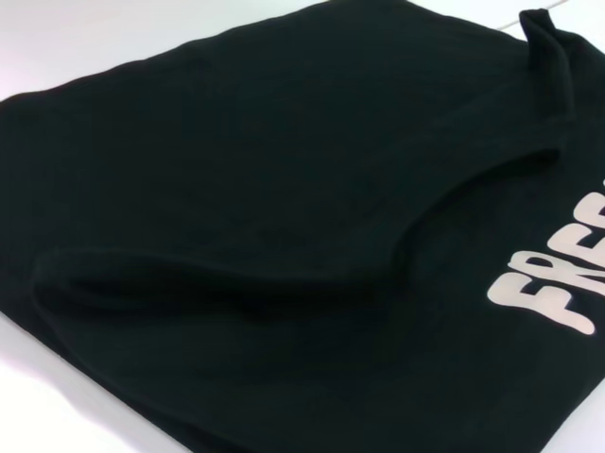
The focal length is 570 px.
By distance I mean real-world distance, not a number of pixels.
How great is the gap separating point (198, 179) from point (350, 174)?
10.0 cm

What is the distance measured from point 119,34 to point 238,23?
0.12 meters

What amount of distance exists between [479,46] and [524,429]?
0.39m

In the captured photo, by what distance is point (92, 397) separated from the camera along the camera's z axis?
0.25 metres

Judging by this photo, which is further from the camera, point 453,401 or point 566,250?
point 566,250

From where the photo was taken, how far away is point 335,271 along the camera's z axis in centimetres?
29.7

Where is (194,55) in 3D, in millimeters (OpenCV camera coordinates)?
(-89, -154, 509)

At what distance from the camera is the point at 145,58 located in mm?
513

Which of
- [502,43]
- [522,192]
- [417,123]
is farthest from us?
[502,43]

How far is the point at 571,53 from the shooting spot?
0.49m

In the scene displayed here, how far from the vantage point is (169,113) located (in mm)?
437

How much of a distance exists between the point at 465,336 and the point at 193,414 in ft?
0.43

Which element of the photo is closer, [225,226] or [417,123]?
[225,226]

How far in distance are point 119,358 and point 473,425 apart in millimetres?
155

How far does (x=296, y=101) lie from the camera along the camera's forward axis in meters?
0.45

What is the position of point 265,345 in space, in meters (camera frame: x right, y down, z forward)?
(-0.015, 0.055, 0.273)

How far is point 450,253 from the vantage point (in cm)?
32.4

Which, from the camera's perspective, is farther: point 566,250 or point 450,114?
point 450,114

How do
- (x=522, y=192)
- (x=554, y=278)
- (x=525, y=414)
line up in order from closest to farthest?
(x=525, y=414)
(x=554, y=278)
(x=522, y=192)

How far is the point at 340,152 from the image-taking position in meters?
0.40

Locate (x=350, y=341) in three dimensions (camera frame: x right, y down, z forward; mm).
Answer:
(26, 54, 279)

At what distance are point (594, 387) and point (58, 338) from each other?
245 millimetres

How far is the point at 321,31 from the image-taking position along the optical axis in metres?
0.55
